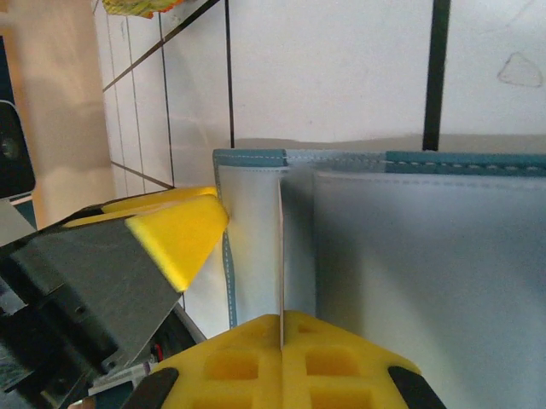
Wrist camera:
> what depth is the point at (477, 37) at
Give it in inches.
I'd say 2.5 inches.
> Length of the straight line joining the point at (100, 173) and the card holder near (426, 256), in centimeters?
Around 59.5 centimeters, point to point.
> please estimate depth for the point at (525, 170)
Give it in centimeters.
Its depth is about 6.0 centimeters.
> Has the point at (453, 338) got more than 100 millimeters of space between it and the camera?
nope
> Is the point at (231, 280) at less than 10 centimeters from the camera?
nope
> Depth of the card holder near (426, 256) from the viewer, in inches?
About 3.1 inches from the camera.
